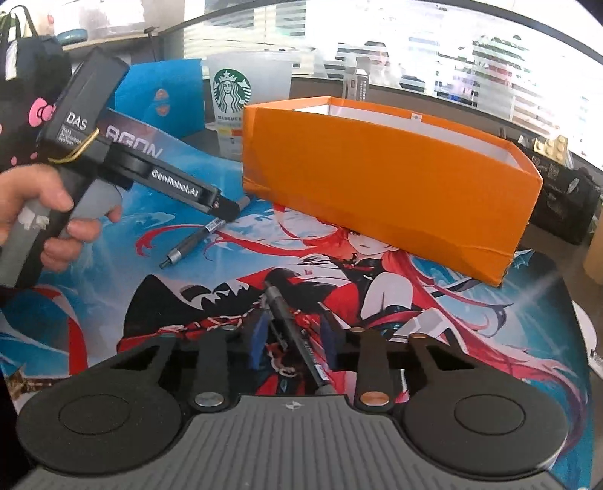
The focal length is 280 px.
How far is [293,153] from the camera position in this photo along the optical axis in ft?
0.841

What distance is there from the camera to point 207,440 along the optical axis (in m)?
0.043

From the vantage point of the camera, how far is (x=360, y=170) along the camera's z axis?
0.736ft

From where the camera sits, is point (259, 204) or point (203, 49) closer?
point (259, 204)

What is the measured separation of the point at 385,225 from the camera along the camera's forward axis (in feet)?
0.773

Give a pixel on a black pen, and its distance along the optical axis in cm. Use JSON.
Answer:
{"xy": [290, 332], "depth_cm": 14.2}

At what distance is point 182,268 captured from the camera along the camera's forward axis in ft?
0.704

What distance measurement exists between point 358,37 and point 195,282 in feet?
1.810

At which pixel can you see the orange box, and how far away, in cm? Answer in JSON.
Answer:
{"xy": [392, 177], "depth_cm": 21.1}

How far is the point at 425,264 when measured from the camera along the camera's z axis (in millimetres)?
224

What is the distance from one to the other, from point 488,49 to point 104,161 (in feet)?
1.887

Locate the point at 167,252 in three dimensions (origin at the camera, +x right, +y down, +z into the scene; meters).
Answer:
(-0.107, 0.002, 0.230)

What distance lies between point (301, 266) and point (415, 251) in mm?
103

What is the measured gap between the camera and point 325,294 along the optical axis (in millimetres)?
196

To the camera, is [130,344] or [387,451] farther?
[130,344]

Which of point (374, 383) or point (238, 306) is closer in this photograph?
point (374, 383)

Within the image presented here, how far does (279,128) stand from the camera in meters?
0.252

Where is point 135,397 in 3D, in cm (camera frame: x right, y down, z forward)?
(-3.6, 3.4, 5.1)

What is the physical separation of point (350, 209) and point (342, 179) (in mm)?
28
